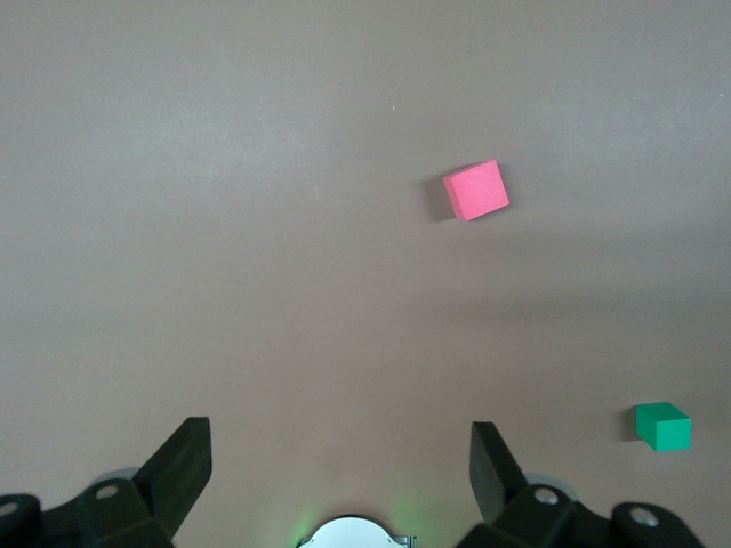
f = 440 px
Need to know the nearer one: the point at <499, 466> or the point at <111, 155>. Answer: the point at <499, 466>
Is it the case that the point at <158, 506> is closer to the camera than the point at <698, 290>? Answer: yep
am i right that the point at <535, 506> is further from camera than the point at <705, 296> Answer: nope
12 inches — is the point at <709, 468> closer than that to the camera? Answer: nope
